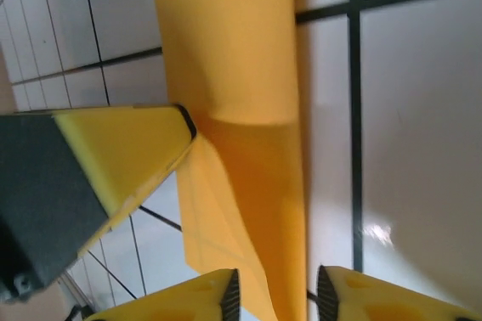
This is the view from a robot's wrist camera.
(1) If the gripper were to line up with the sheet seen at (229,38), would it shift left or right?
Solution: I'd say left.
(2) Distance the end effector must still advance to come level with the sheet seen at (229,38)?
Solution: Approximately 6.4 centimeters.
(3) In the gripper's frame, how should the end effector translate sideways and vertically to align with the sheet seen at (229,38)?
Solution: Move 1.8 centimeters left and 5.7 centimeters up.
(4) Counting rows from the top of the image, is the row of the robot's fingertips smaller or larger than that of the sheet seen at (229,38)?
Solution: The row number is larger for the robot's fingertips.
